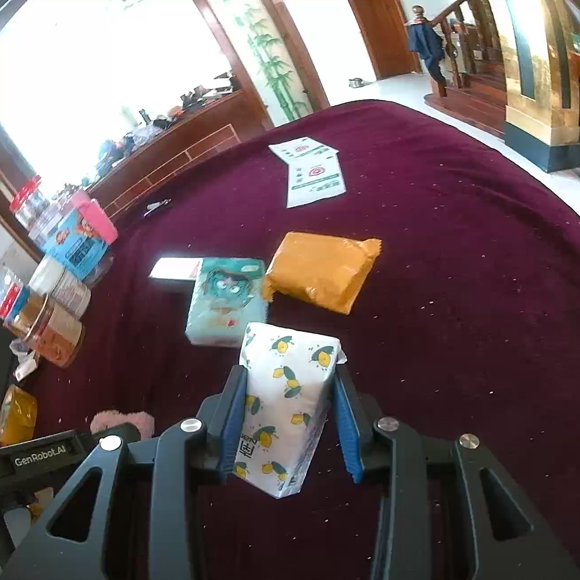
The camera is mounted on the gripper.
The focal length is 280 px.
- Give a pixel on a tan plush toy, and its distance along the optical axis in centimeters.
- tan plush toy not found
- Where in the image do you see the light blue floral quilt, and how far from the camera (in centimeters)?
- not in frame
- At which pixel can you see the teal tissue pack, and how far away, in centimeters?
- (226, 308), 19 cm
